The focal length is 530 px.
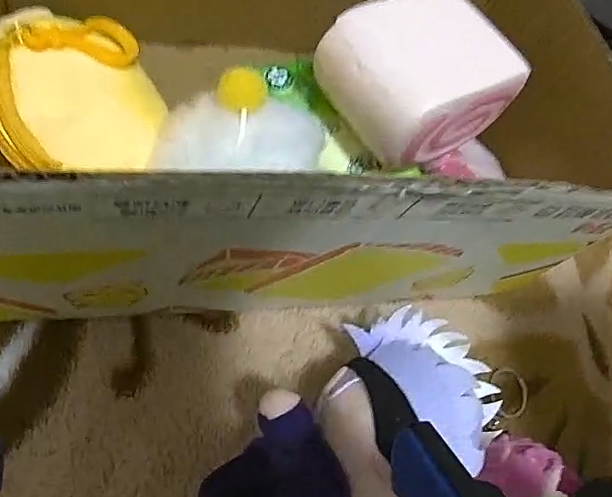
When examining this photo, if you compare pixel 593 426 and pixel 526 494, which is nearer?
pixel 526 494

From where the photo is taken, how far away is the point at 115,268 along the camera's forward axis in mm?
138

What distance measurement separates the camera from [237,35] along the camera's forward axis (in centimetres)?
25.0

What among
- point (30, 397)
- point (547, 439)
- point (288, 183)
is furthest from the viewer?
point (547, 439)

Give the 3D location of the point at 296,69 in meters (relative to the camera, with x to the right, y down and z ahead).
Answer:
(-0.002, -0.079, 0.223)

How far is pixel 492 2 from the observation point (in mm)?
242

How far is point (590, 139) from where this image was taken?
7.79 inches

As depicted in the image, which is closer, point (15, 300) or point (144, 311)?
point (15, 300)

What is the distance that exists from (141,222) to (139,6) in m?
0.15

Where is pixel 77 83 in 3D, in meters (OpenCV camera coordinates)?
(-0.075, -0.057, 0.160)

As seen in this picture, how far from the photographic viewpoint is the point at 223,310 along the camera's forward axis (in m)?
0.20

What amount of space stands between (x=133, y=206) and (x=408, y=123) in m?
0.10

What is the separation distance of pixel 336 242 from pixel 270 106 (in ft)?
0.17

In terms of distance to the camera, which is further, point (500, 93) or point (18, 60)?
point (500, 93)

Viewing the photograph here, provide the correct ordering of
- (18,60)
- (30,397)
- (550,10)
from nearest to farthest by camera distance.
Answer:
(18,60), (30,397), (550,10)

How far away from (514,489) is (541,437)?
7.1cm

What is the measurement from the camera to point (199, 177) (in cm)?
9.9

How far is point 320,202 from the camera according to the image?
0.12 metres

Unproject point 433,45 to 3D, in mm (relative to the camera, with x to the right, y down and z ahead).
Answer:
(49, -73, 177)

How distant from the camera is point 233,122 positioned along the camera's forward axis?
160 mm

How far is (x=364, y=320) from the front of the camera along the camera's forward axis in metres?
0.22

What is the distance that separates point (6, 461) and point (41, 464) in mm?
13
